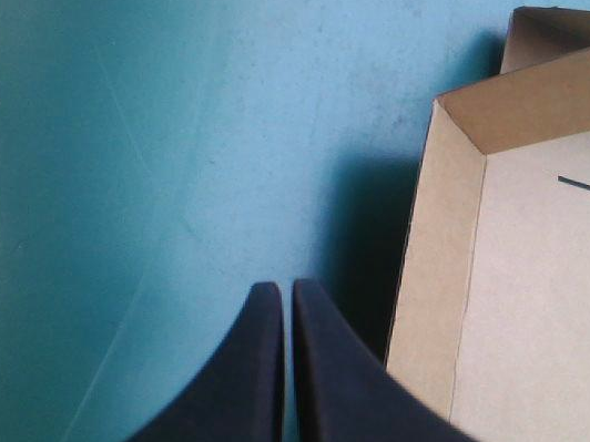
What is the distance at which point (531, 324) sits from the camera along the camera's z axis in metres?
0.375

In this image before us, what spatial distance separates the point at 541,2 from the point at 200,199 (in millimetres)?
305

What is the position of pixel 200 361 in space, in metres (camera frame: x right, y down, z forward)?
(-0.052, 0.077, 0.307)

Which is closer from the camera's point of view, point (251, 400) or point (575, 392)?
point (251, 400)

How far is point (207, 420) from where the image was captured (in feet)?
0.233

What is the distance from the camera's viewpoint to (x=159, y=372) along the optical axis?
29.9cm

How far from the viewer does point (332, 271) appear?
0.337 meters

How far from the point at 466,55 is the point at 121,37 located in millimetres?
236

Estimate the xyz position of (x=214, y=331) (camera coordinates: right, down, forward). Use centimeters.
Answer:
(-4.5, 6.2, 31.1)

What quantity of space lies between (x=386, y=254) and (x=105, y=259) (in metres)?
0.168

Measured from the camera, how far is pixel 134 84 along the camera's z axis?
0.311 meters

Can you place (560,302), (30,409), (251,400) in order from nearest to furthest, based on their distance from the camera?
(251,400), (30,409), (560,302)

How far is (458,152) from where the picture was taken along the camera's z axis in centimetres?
33.5

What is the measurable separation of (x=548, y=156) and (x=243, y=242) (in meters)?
0.232

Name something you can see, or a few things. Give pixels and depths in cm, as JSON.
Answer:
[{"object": "side panel", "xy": [429, 273], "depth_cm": 30.8}, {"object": "box", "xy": [529, 306], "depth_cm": 37.6}]

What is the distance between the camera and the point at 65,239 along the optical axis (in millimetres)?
291

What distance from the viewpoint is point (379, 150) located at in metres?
0.355

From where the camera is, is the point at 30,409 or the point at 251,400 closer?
the point at 251,400
